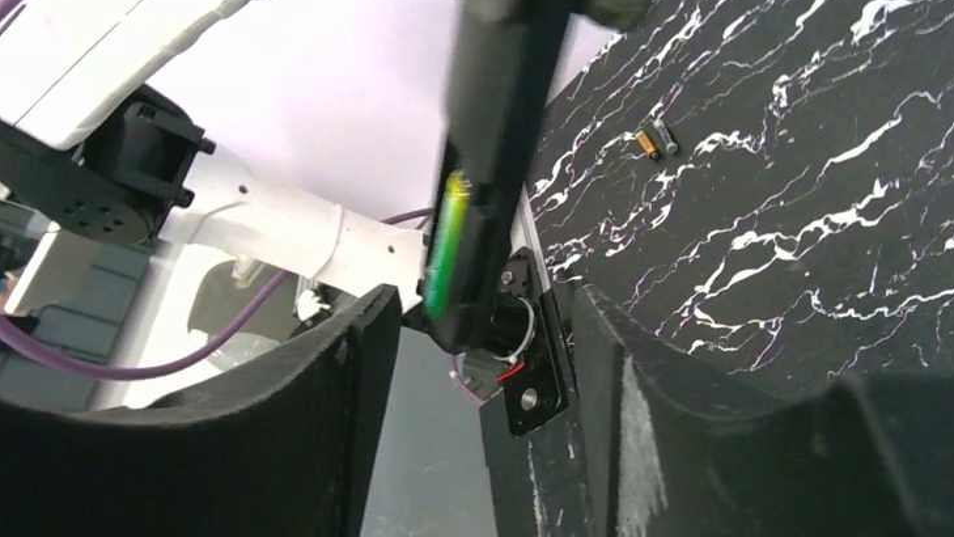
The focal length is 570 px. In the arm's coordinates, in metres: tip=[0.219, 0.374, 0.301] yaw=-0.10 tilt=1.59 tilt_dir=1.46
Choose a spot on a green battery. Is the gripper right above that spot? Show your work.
Green battery: at (446, 244)
Going straight down, the gripper lands at: (482, 295)
Error right in the picture: about 0.011 m (as if seen from straight overhead; perspective puts the point's pixel left of the landing spot)
Error up in the picture: about -0.001 m
Picture right, in the arm's axes = (cos(yaw), sin(yaw)) = (cos(-0.10), sin(-0.10)) = (0.995, -0.100)
Picture up, in the arm's axes = (-sin(yaw), cos(yaw)) = (0.100, 0.995)
Move = error right * picture right + error up * picture up = 0.011 * (0.995, -0.100) + (-0.001) * (0.100, 0.995) = (0.011, -0.002) m
Goal = tip + move = (0.219, 0.374) + (0.011, -0.002) = (0.230, 0.372) m
Length of the move = sqrt(0.011^2 + (-0.002)^2) = 0.011 m
Lined up (within 0.02 m)? 0.011 < 0.02, so yes
